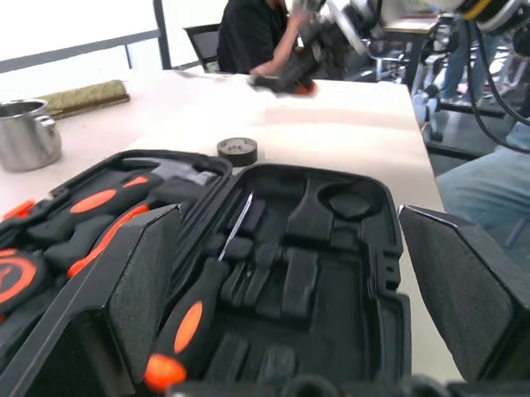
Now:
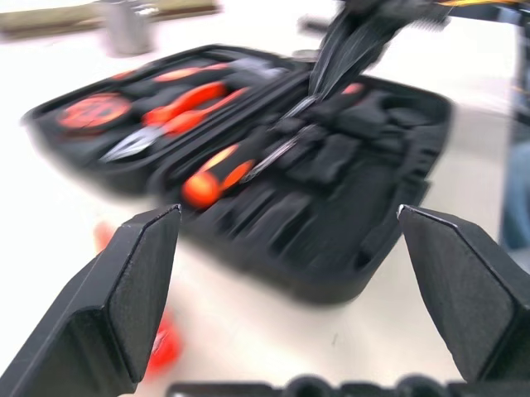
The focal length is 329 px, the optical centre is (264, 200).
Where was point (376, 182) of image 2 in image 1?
[348, 297]
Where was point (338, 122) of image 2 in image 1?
[289, 232]
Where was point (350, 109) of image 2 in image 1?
[296, 211]
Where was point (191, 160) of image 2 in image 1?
hidden
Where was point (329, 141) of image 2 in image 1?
[288, 259]
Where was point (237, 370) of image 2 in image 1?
out of view
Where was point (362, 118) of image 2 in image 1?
[310, 220]
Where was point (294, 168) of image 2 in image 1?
[261, 301]
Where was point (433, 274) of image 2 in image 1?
on the gripper
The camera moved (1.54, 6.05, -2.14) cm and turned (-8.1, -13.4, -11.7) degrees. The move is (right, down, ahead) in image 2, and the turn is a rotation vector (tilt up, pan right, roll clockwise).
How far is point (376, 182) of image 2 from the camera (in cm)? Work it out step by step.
Match in image 1: (348, 297)
Lens distortion: small
Corrected for the turn = (348, 297) rotated by (8.1, 13.4, 11.7) degrees = (413, 278)
Parallax in y = 278 - 182 = 96 px
Pixels from centre = 278 - 200 = 78 px
Depth = (focal length * move down - pixels from centre * move ahead) / parallax = (329 * 6.05 - 78 * (-2.14)) / 96 = (1990.45 - (-166.92)) / 96 = 2157.37 / 96 = 22.5 cm
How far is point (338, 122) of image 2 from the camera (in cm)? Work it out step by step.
Match in image 1: (289, 232)
Lens distortion: small
Corrected for the turn = (289, 232) rotated by (8.1, 13.4, 11.7) degrees = (366, 199)
Parallax in y = 199 - 122 = 77 px
Pixels from centre = 199 - 200 = -1 px
Depth = (focal length * move down - pixels from centre * move ahead) / parallax = (329 * 6.05 - (-1) * (-2.14)) / 77 = (1990.45 - 2.14) / 77 = 1988.31 / 77 = 25.8 cm
